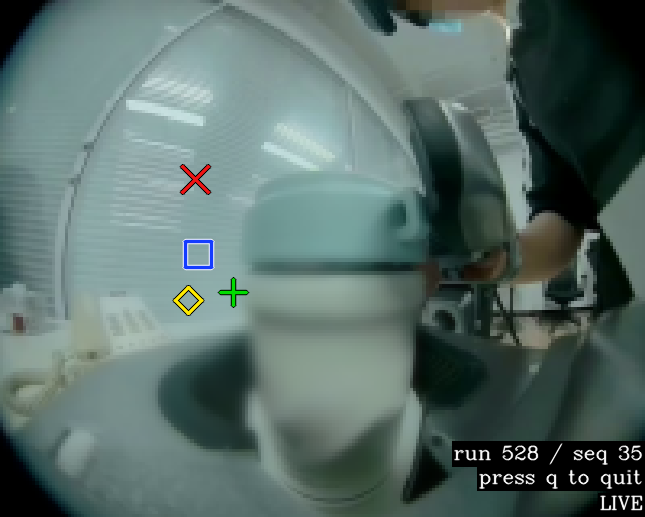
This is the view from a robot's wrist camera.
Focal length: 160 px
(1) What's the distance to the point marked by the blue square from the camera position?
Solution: About 39.8 centimeters.
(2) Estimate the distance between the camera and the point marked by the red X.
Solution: About 38.2 centimeters.
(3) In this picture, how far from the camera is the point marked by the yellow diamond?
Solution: About 37.4 centimeters.
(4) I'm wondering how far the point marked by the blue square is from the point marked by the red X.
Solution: About 22.1 centimeters.
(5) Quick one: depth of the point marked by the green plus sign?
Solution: About 46.3 centimeters.
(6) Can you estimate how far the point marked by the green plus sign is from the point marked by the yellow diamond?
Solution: About 13.0 centimeters.
